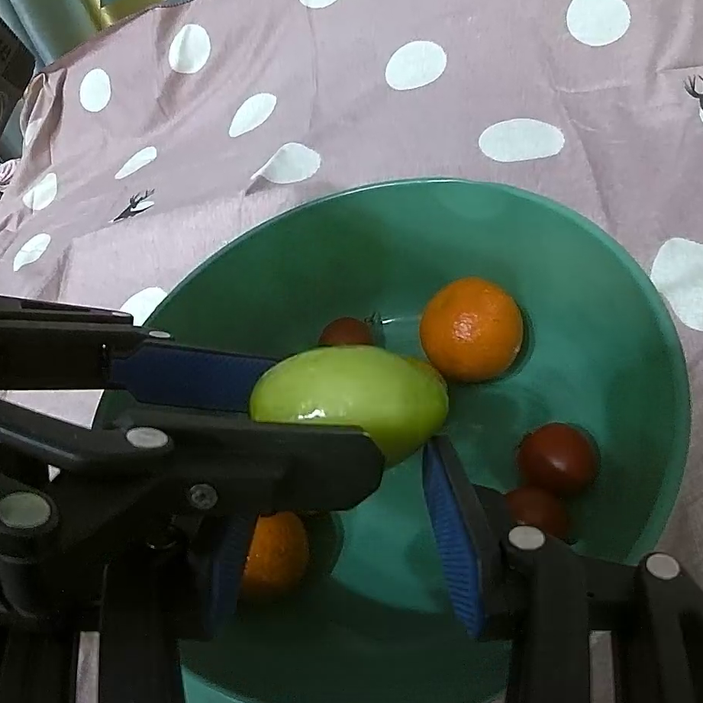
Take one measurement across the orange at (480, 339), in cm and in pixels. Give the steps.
Physical size ≈ 4.4 cm
Opposite edges: (435, 294), (508, 367)
Size in pixels = √((508 - 435)² + (367 - 294)²) = 103 px
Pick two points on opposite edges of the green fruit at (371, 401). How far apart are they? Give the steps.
Physical size ≈ 4.5 cm
Opposite edges: (271, 368), (441, 425)
Size in pixels = √((441 - 271)² + (425 - 368)²) = 179 px
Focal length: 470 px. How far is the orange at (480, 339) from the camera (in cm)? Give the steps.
Distance = focal length × physical size / size in pixels = 470 × 4.4 / 103 = 20.1 cm
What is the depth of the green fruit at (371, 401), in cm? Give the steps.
Distance = focal length × physical size / size in pixels = 470 × 4.5 / 179 = 11.8 cm
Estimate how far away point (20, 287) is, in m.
0.462
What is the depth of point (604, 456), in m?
0.149
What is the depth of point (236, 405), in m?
0.133
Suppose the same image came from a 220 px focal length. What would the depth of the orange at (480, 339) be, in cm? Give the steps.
Distance = focal length × physical size / size in pixels = 220 × 4.4 / 103 = 9.4 cm
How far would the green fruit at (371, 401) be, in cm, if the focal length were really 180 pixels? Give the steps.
Distance = focal length × physical size / size in pixels = 180 × 4.5 / 179 = 4.5 cm
